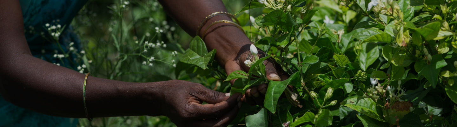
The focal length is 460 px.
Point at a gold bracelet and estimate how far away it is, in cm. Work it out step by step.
Pixel: (84, 97)
Edge pixels: (87, 72), (89, 120)
Apparent size = √((89 - 87)² + (120 - 72)²) = 48 px
True size ≈ 6.8 cm
Distance from the camera = focal length × true size / apparent size = 460 × 6.8 / 48 = 65.2 cm
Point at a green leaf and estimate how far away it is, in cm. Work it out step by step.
Pixel: (363, 106)
Edge pixels: (342, 101), (384, 120)
Apparent size = √((384 - 342)² + (120 - 101)²) = 46 px
True size ≈ 5.2 cm
Distance from the camera = focal length × true size / apparent size = 460 × 5.2 / 46 = 52.0 cm
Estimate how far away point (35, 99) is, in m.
0.65
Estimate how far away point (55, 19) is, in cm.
86.1
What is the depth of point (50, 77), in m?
0.64
